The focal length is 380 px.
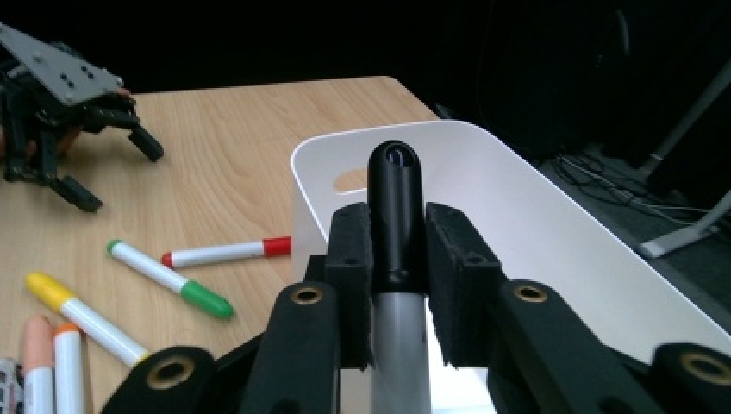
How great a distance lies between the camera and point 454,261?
75mm

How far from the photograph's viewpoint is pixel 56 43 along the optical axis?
32.9 centimetres

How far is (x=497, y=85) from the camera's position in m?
1.578

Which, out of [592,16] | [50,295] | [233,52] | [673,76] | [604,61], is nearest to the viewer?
[50,295]

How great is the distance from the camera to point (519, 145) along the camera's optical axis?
5.456 ft

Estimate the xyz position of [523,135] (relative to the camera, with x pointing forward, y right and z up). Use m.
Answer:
(1.629, 0.691, 0.314)

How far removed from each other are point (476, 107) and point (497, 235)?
1.467m

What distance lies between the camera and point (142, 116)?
19.52 inches

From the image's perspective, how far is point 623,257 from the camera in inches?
9.58

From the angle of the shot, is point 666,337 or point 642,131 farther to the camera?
point 642,131

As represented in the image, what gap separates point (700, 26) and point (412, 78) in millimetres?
1251

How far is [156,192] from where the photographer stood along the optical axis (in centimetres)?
40.5

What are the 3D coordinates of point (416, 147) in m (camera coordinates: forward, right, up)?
(0.325, 0.045, 0.052)

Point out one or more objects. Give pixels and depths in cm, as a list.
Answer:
- black-capped marker (395, 214): 10.2 cm

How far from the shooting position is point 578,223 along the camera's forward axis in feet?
0.874

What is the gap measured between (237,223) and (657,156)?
2.193 m

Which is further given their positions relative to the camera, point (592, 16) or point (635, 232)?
point (635, 232)

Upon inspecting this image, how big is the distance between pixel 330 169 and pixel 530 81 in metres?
1.468
